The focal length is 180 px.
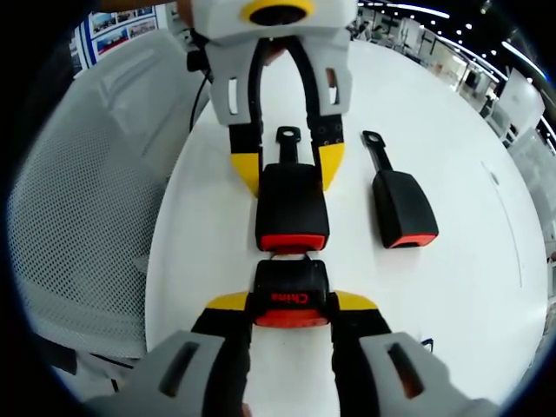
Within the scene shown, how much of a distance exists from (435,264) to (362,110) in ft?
0.81

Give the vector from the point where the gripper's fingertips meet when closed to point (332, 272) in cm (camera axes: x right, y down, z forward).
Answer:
(3.3, -1.5, 0.9)

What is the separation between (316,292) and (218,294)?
2.95 inches

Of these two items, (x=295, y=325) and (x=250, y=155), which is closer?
(x=295, y=325)

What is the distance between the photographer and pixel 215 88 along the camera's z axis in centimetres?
9.6

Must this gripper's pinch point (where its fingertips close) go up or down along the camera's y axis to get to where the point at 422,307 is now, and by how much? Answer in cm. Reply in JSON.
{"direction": "down", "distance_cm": 2.4}

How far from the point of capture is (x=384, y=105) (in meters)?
0.27

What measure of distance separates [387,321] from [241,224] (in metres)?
0.15

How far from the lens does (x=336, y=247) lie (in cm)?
14.4

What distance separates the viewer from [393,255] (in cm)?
13.9

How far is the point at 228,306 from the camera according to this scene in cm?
8.4

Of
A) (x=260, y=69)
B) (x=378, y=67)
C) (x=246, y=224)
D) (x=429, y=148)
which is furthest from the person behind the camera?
(x=378, y=67)

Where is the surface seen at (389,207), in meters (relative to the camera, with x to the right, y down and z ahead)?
(0.088, -0.004, 0.135)

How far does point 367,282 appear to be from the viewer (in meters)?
0.13

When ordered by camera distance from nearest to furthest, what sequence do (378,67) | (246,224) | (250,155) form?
(250,155), (246,224), (378,67)

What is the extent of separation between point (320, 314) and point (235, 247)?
8.3 cm

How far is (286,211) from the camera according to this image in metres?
0.13

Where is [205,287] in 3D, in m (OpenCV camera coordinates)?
(-0.063, 0.060, 0.128)

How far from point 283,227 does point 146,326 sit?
0.509ft

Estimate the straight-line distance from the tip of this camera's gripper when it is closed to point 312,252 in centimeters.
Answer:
3.9

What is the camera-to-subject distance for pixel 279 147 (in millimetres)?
198

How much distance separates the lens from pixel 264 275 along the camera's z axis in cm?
11.7

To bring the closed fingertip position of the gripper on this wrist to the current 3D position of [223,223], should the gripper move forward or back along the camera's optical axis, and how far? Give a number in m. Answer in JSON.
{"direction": "forward", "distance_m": 0.029}

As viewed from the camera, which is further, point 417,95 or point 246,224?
point 417,95

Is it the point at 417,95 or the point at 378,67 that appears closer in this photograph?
the point at 417,95

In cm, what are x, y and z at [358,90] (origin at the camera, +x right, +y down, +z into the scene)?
(14.8, -24.3, 28.8)
